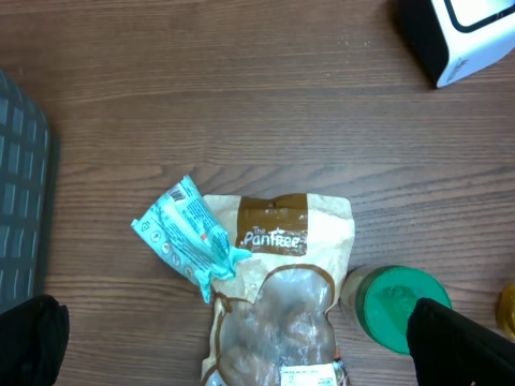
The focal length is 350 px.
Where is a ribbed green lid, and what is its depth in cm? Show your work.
Pixel: (395, 285)
Edge pixels: (369, 335), (425, 273)
Size in the image = sqrt((425 - 369)^2 + (335 - 273)^2) = 84 px
Real size: about 6.4 cm
Distance = focal length * real size / size in the image = 350 * 6.4 / 84 = 26.7 cm
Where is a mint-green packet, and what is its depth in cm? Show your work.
Pixel: (178, 228)
Edge pixels: (168, 263), (216, 221)
Size in the image = sqrt((216 - 168)^2 + (263 - 221)^2) = 64 px
Real size: about 6.1 cm
Distance = focal length * real size / size in the image = 350 * 6.1 / 64 = 33.4 cm
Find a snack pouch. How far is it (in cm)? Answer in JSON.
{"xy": [274, 347], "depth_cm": 30.8}
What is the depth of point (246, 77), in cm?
40.2
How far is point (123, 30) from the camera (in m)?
0.430
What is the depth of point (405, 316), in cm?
26.2
